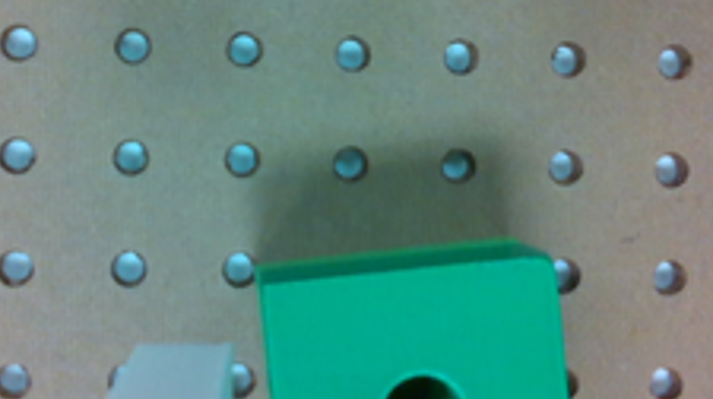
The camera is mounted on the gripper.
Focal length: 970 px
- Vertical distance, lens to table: 22.3 centimetres.
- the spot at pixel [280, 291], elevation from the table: 3.1 centimetres.
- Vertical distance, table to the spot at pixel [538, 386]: 3.2 centimetres.
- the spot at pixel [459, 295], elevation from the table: 3.1 centimetres.
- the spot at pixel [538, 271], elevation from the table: 3.1 centimetres.
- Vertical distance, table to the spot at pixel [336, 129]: 0.0 centimetres.
